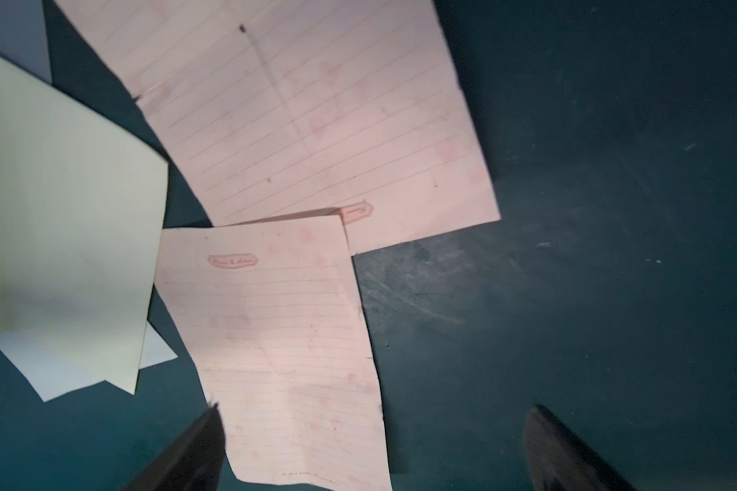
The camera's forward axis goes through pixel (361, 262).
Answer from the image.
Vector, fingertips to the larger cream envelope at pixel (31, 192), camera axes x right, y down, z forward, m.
(-0.211, -0.080, 0.111)
